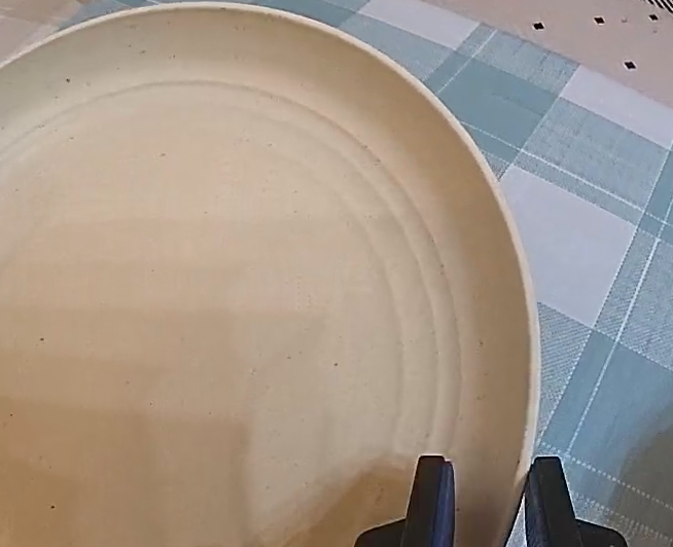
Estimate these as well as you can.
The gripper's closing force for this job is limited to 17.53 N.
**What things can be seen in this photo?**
A round speckled plate, a checked cloth, a pale surface with small dark diamond marks, and two dark gripper fingers are in view.

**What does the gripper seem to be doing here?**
It seems to be positioning its fingers around the rim to grasp it.

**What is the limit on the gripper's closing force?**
17.53 N

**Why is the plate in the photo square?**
It isn't square; it's round.

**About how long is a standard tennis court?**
A standard tennis court is about 23.77 metres long.

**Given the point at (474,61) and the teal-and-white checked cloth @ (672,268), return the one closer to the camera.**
The teal-and-white checked cloth @ (672,268).

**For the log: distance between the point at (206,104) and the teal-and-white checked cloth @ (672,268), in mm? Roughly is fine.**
253 mm.

